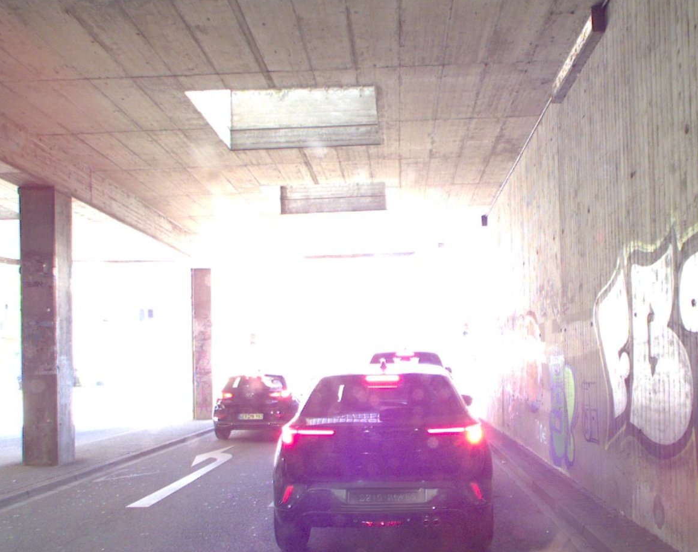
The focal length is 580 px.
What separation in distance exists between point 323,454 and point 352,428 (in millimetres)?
370

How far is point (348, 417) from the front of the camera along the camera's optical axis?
4.41 meters

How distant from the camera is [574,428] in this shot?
653 centimetres

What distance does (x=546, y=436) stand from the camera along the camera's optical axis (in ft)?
25.9

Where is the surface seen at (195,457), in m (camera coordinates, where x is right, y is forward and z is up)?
(-2.48, 9.64, -3.01)

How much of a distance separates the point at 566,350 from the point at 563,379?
0.40 meters

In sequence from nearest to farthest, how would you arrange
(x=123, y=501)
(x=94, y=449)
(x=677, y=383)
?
(x=677, y=383)
(x=123, y=501)
(x=94, y=449)

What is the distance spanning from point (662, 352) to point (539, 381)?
4188 millimetres

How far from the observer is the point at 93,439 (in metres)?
12.7

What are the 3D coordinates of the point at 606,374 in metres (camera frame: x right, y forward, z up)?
(2.58, 5.49, -0.97)

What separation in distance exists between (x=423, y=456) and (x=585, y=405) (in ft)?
9.45

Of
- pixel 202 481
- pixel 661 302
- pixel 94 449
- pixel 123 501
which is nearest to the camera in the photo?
pixel 661 302

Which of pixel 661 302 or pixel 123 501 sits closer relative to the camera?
pixel 661 302

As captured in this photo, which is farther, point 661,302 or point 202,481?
point 202,481

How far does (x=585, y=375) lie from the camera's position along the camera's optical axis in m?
6.20

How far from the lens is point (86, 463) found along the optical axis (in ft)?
28.8

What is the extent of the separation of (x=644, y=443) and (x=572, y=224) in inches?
119

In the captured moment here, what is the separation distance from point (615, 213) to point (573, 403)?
238 centimetres

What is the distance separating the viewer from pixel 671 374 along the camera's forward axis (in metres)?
4.13

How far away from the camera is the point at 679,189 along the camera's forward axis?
4175 mm

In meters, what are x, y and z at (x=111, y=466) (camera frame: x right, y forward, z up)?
(-3.53, 8.94, -2.90)

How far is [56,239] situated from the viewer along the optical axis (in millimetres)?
9248
